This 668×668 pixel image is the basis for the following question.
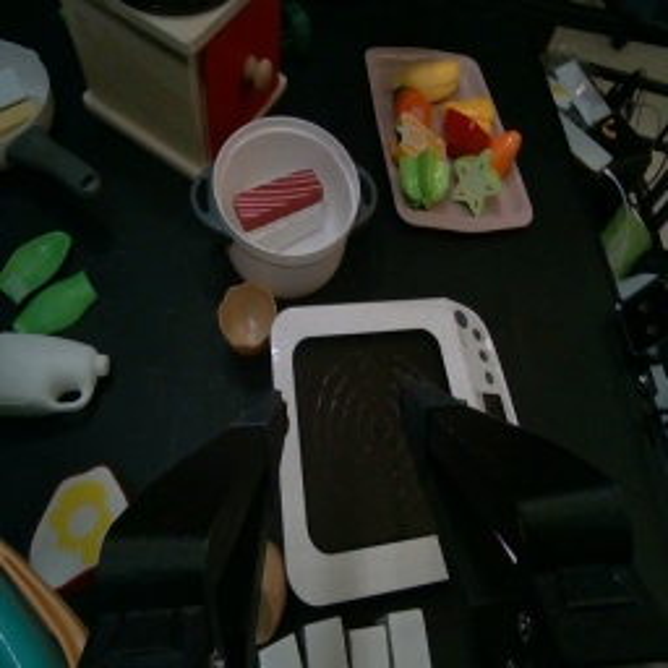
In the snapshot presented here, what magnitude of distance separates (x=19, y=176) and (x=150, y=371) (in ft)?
0.685

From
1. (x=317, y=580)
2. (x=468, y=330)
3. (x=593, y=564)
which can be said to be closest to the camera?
(x=593, y=564)

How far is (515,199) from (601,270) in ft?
0.361

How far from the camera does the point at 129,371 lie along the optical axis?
0.317m

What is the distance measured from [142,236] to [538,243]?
0.409m

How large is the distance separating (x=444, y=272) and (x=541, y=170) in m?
0.195

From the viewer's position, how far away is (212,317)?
13.64 inches

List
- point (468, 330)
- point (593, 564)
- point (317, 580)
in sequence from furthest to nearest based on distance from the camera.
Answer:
point (468, 330)
point (317, 580)
point (593, 564)

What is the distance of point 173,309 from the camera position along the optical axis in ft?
1.129

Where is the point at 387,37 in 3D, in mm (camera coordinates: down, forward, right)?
(-309, 559, 72)

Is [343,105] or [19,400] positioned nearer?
[19,400]

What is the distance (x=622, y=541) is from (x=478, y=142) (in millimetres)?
455

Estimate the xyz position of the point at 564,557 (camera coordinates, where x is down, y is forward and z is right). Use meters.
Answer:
(0.029, 0.071, 0.040)

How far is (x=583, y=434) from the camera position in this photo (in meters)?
0.366

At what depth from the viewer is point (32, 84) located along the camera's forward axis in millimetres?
398

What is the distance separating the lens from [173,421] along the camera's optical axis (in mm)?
307

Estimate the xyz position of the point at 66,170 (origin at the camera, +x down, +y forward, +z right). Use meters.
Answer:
(-0.108, 0.351, -0.233)

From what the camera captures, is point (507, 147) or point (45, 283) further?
point (507, 147)

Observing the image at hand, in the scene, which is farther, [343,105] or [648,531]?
[343,105]

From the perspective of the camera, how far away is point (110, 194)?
38.3 cm

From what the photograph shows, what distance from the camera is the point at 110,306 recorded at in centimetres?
33.7

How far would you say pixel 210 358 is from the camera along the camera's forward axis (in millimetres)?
331

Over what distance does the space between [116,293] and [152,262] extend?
3.6 centimetres
